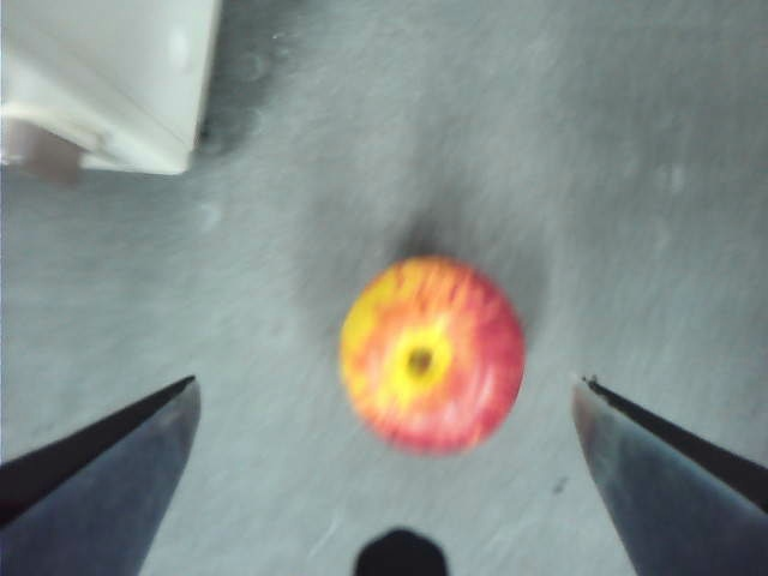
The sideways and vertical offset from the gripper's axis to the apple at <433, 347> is 1.5 cm right and 2.1 cm down.
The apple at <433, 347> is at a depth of 20.0 cm.
